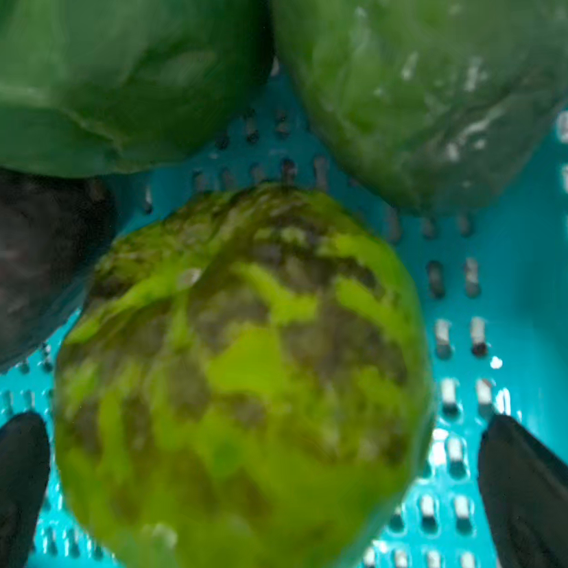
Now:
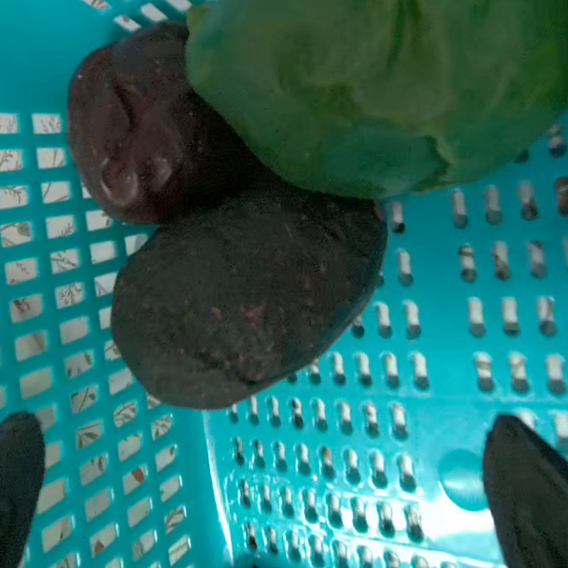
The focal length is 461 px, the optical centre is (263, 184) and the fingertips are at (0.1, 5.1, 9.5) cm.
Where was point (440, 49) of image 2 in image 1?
[50, 13]
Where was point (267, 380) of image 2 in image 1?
out of view
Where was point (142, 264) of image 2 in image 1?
out of view
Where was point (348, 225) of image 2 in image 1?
[47, 205]
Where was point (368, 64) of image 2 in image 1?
out of view
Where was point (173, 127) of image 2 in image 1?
out of view
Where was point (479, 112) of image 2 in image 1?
[108, 85]
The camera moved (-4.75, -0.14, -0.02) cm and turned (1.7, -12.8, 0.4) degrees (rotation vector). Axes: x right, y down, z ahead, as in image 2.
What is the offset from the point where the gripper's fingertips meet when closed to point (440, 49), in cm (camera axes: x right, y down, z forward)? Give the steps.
In image 1: (50, 13)
Lens distortion: small
Without the rotation = (50, 13) rotated by (-1.7, 12.8, -0.4) degrees = (165, 41)
Disparity in x = 165 − 440 = -275 px
Pixels from centre = 165 − 263 = -98 px
Depth = (focal length × move right − pixels from centre × move ahead) ÷ disparity = (461 × (-4.75) − (-98) × (-0.02)) ÷ (-275) = (-2189.75 − 1.96) ÷ (-275) = -2191.71 ÷ (-275) = 8.0 cm
Right of the camera = (x − centre x) × depth ÷ focal length = (440 − 263) × 8.0 ÷ 461 = 3.1 cm
Down from the camera = (y − centre y) × depth ÷ focal length = (49 − 184) × 8.0 ÷ 461 = -2.3 cm
From the fingertips = (right, down, depth) − fingertips = (3.1, -2.3, 8.0) − (0.1, 5.1, 9.5) = (3.0, -7.4, -1.5) cm
Would closing now pinch that exact spot? no
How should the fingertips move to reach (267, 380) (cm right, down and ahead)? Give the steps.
In image 1: out of view, so can't triangulate
Estimated depth ≈ 12.2 cm
Right of the camera ≈ 0.1 cm
Down from the camera ≈ 4.8 cm
From the fingertips = (right, down, depth) − fingertips = (0.1, 4.8, 12.2) − (0.1, 5.1, 9.5) = (0.0, -0.3, 2.7) cm
Would closing now pinch that exact spot? no
